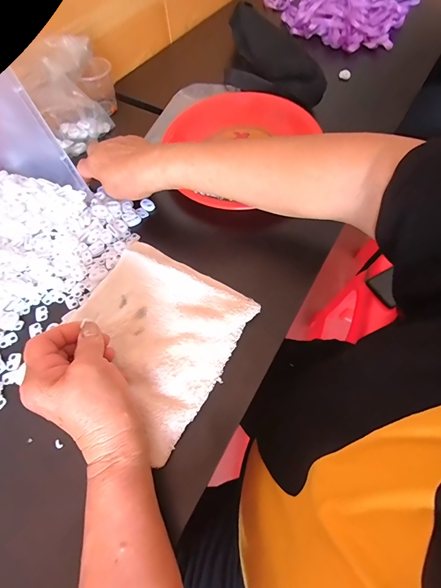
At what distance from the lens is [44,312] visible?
1.177ft

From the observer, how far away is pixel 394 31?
66.2cm

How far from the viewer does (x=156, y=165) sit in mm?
334

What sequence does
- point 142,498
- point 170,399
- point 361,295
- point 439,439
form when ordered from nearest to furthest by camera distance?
point 439,439 → point 142,498 → point 170,399 → point 361,295

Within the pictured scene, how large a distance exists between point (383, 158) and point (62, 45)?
0.492 metres

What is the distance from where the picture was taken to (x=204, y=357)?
306mm

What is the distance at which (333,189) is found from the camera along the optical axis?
0.975 feet

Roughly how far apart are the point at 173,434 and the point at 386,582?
176 millimetres

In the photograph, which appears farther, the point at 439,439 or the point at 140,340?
the point at 140,340

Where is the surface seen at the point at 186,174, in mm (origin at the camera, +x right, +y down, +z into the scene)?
(-36, -127, 332)

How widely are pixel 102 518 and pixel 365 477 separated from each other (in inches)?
6.87

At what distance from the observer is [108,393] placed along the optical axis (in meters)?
0.235

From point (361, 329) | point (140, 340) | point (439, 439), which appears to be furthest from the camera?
point (361, 329)

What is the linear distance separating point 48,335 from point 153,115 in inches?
17.53

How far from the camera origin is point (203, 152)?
32.3 cm

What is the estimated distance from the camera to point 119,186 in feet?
1.191

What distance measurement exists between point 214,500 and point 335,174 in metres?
0.485

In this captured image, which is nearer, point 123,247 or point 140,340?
point 140,340

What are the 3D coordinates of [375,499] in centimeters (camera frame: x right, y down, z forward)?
(9.1, 12.1, 18.3)

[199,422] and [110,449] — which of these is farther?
[199,422]

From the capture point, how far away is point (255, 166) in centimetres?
31.1

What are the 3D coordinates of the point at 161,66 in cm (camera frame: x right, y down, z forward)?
(-13.1, -50.0, 68.5)

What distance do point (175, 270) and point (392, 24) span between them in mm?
735
